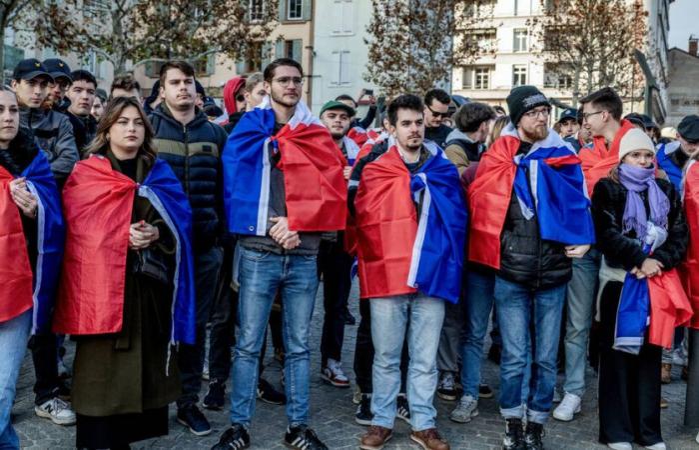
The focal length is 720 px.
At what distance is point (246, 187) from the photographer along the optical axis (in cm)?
468

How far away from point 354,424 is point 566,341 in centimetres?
184

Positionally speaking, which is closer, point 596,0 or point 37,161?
point 37,161

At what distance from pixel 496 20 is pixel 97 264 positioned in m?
61.5

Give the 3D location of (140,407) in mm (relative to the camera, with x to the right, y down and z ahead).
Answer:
(-1219, 1062, 4215)

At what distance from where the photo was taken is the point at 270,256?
4.70 meters

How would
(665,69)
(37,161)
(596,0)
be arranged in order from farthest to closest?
(665,69) → (596,0) → (37,161)

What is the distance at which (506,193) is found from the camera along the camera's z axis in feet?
16.1

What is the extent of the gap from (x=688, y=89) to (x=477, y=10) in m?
55.2

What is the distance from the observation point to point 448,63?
29.2 m

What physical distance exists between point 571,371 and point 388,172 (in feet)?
7.76

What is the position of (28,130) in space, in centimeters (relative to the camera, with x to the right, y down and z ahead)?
(-191, -56, 431)

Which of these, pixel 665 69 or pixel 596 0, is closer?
pixel 596 0

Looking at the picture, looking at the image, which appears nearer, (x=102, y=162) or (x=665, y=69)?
(x=102, y=162)

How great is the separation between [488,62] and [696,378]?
59697 millimetres

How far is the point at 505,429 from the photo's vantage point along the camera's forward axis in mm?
5195

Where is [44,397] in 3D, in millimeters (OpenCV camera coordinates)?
(-2257, 1275, 5352)

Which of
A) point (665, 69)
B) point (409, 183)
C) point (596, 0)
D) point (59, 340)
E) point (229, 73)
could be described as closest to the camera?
point (409, 183)

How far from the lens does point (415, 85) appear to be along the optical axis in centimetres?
3031

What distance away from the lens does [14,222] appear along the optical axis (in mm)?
3889

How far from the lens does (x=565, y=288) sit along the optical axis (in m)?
5.03

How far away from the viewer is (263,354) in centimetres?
575

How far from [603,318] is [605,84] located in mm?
29211
